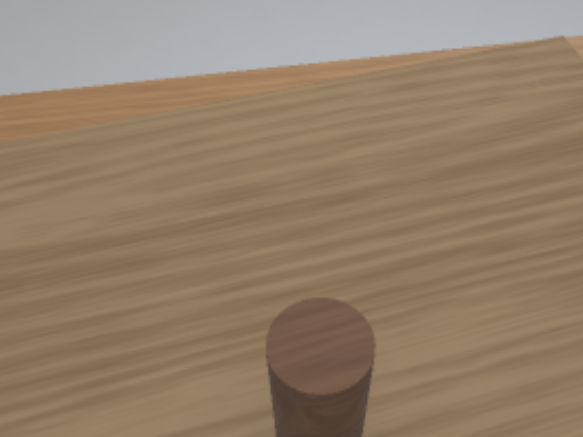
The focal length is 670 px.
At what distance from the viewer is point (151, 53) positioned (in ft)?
4.79

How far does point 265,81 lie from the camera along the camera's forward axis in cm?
35.4

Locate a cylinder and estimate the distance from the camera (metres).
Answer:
(320, 387), 0.165 metres

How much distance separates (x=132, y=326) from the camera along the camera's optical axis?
26.1 centimetres

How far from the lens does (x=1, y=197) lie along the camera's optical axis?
306 millimetres

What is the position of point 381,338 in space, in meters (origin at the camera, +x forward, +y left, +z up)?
(0.254, -0.035, -0.047)

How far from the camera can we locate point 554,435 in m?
0.23

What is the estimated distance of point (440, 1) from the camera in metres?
1.57

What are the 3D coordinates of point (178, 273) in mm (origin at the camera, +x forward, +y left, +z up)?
(276, 46, -23)

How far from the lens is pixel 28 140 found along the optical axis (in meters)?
0.33

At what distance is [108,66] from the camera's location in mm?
1434
